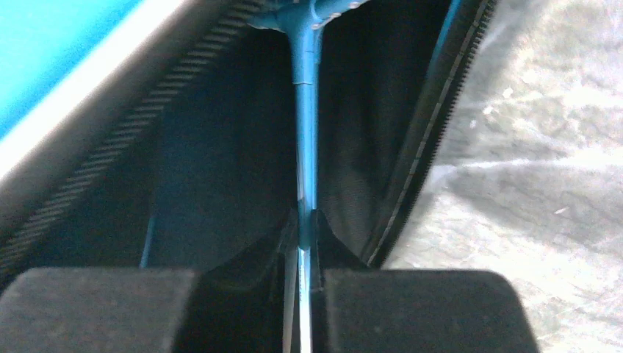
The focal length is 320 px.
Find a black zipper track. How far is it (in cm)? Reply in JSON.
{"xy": [418, 152], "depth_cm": 17.0}
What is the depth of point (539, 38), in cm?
12.8
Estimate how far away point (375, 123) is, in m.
0.180
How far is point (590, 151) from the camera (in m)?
0.129
